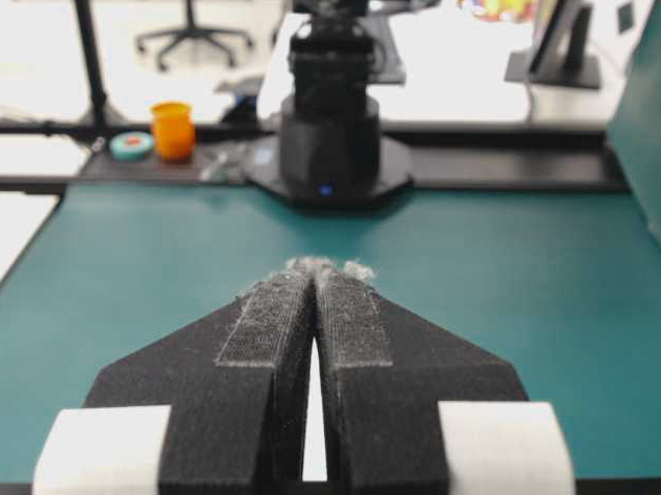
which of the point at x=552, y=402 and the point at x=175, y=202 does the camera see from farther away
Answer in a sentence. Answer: In terms of distance to the camera, between the point at x=552, y=402 and the point at x=175, y=202 the larger belongs to the point at x=175, y=202.
